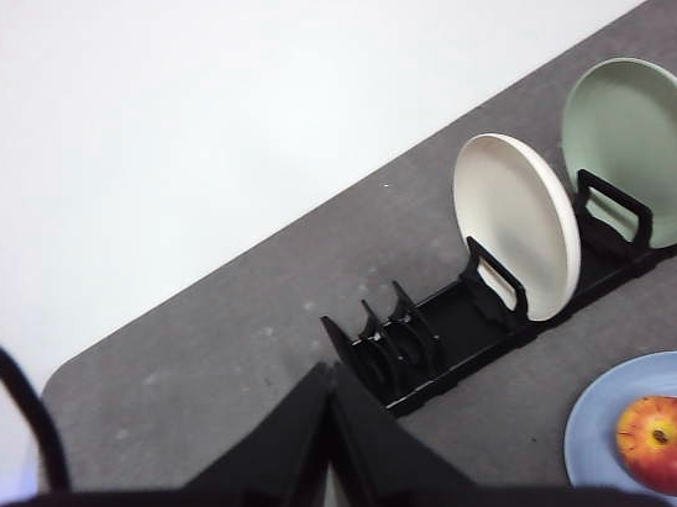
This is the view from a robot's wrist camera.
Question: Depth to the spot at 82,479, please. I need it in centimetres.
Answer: around 71.8 centimetres

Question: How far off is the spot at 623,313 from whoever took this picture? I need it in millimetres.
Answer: around 586 millimetres

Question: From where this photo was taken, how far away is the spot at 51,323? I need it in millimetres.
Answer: around 879 millimetres

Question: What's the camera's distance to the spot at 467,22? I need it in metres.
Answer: around 0.860 metres

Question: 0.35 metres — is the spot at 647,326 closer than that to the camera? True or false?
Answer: false

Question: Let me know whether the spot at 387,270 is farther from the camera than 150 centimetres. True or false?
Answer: false

